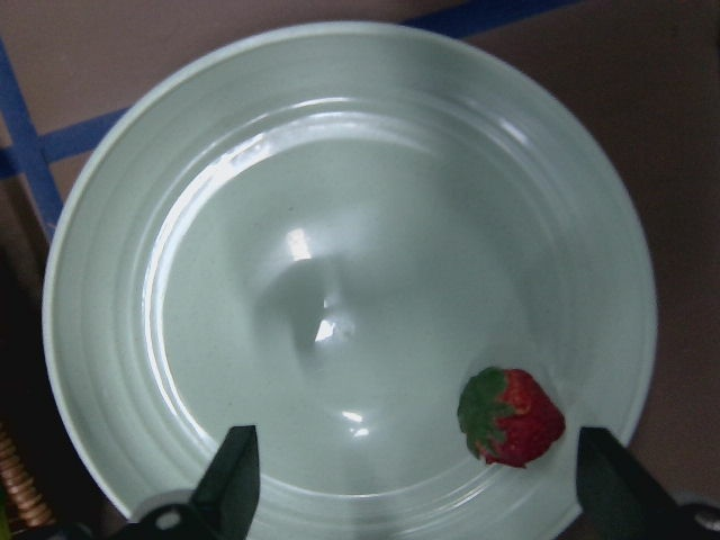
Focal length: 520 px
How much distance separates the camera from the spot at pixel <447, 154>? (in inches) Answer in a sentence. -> Relative to the camera, the spot at pixel <447, 154> sits at a depth of 7 in.
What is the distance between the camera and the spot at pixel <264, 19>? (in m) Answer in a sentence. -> The spot at pixel <264, 19> lies at roughly 0.17 m from the camera.
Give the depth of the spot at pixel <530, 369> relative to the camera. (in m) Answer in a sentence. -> The camera is separated from the spot at pixel <530, 369> by 0.19 m.
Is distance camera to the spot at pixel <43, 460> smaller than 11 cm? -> no
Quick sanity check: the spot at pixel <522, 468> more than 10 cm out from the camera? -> yes
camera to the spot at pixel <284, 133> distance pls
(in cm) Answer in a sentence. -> The spot at pixel <284, 133> sits 17 cm from the camera.
